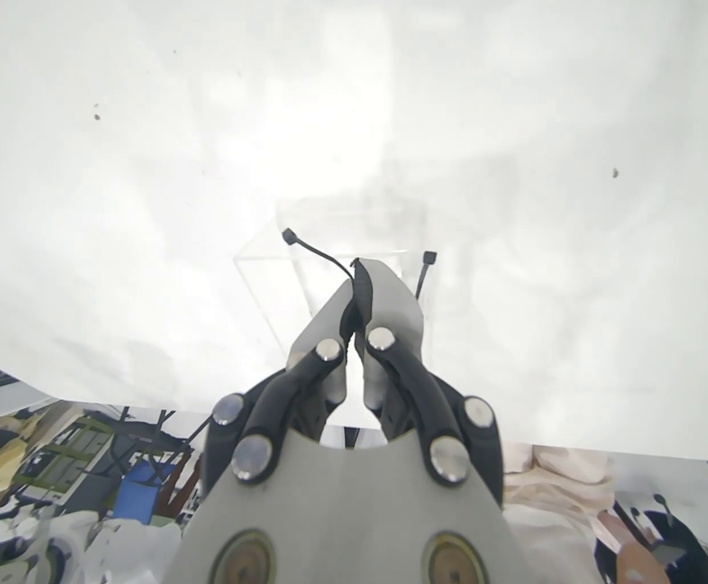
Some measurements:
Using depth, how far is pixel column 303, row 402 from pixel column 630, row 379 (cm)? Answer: 25.1 cm.
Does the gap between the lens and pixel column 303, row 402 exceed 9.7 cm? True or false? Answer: False.
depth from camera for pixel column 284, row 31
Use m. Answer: 0.091 m.
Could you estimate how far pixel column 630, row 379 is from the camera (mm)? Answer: 186 mm.
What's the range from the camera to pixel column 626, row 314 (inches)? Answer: 5.9 in.
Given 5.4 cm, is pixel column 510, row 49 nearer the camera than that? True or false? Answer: False.
